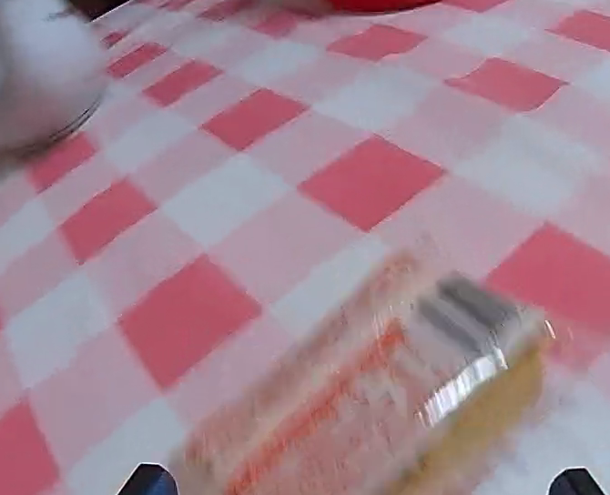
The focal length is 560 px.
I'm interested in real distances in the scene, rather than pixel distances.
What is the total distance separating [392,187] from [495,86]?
104mm

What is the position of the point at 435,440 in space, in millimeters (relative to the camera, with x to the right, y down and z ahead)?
(30, 45, 124)

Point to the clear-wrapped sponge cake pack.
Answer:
(360,412)

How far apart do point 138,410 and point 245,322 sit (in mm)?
57

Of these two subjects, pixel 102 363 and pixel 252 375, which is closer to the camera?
pixel 252 375

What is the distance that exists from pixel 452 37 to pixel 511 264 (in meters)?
0.217

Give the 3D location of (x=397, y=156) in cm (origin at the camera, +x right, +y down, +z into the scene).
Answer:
(4.6, -4.6, 28.0)

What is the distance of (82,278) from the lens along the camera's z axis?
285 millimetres

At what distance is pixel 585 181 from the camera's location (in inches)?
9.17

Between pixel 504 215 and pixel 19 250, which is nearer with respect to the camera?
pixel 504 215

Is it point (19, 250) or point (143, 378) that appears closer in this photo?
point (143, 378)

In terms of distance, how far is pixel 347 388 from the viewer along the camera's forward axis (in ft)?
0.447

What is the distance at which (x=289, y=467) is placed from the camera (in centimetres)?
12.8

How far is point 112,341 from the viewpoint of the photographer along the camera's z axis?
0.244m

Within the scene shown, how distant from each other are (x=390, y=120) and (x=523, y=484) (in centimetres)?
21.2

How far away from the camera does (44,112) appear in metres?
0.388

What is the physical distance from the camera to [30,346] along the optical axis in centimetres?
26.1

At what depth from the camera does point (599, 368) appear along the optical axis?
169mm
